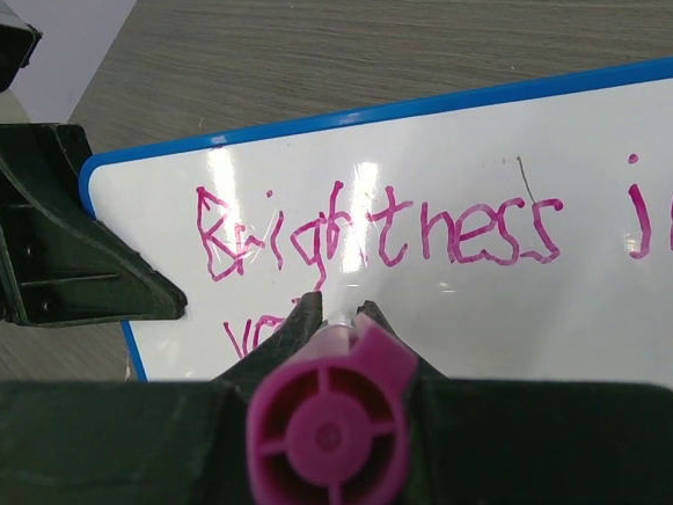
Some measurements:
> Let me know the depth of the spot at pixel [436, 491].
3.4 cm
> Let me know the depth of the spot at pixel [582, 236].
15.2 cm
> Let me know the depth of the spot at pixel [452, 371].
18.6 cm
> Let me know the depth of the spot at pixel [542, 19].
31.4 cm
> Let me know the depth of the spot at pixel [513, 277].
16.5 cm
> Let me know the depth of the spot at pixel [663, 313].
14.8 cm
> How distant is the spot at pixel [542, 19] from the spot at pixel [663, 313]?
25.1 cm
